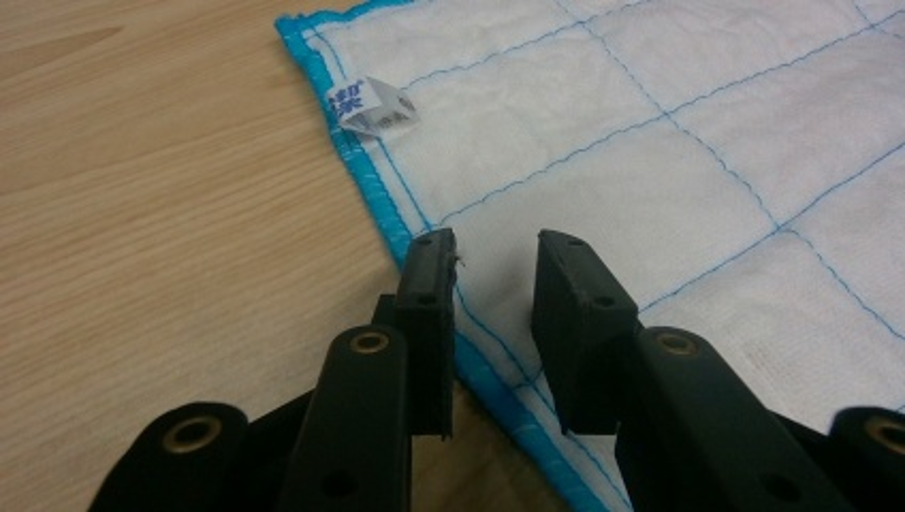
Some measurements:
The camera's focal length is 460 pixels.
(1) For a 5 cm opening, is the small tag narrow enough?
Solution: yes
(2) Next, the distance between the cloth located at <677, 131> and the small tag located at <372, 107>. In cm, please.
Solution: 9.1 cm
(3) Say the depth of the cloth. In cm, please.
Solution: 13.8 cm
